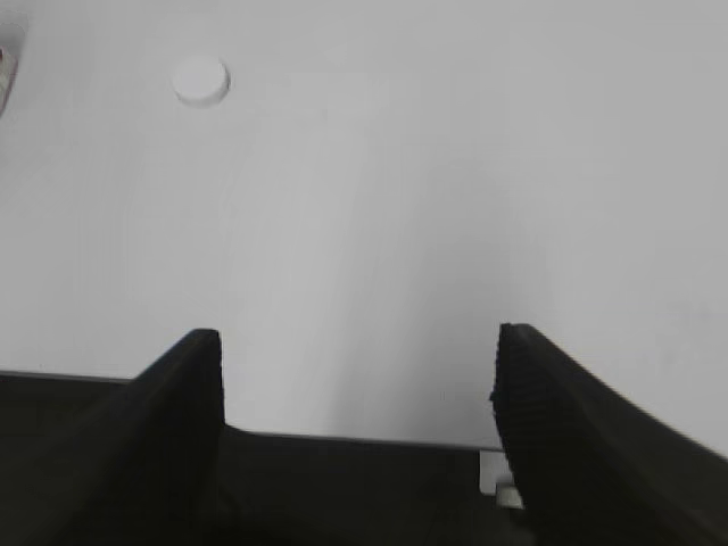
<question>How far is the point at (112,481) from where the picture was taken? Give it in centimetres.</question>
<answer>7.1 centimetres.</answer>
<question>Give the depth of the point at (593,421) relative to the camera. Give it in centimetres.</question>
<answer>8.1 centimetres.</answer>
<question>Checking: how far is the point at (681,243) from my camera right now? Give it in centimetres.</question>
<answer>It's roughly 35.7 centimetres from the lens.</answer>
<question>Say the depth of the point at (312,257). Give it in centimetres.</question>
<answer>Approximately 35.8 centimetres.</answer>
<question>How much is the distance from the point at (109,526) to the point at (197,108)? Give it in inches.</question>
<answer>It's about 14.6 inches.</answer>
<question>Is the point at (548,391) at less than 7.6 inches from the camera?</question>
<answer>yes</answer>
